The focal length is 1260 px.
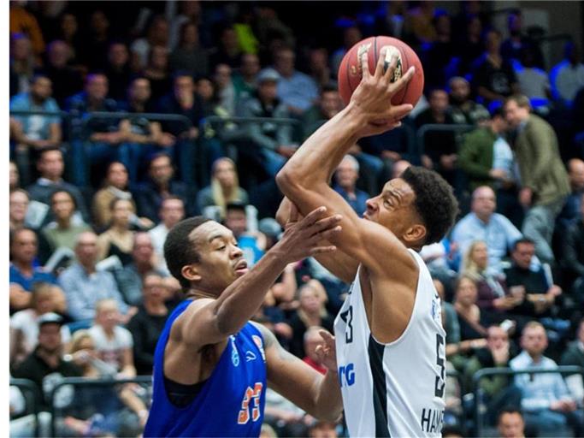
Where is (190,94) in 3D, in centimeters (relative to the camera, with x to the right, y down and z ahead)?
(-96, -117, 1191)

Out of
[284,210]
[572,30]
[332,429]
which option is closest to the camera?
[284,210]

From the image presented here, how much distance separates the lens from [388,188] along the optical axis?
5.17 m

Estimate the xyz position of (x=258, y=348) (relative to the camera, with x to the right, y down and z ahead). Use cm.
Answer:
(-15, 57, 560)

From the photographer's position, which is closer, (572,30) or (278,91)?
(278,91)

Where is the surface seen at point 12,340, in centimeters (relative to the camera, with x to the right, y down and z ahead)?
(-194, 84, 879)

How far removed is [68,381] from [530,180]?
5629mm

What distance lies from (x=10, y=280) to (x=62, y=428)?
141cm

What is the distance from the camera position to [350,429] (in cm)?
508

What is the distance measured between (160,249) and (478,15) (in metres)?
6.58

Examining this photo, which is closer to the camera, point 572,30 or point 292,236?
point 292,236

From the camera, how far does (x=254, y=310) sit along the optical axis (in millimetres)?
4872

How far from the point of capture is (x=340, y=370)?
16.8 ft

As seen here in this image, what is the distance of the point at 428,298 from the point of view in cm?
499

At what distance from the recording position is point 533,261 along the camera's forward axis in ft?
37.6

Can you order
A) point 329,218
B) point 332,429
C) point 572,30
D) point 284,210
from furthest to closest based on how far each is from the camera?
point 572,30 → point 332,429 → point 284,210 → point 329,218

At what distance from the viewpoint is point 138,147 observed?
11331mm

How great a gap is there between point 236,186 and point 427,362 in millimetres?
6146

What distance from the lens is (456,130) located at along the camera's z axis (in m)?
12.6

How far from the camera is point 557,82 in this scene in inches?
574

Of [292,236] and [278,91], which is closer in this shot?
[292,236]

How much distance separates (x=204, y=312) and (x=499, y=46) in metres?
10.0

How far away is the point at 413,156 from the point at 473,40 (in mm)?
2577
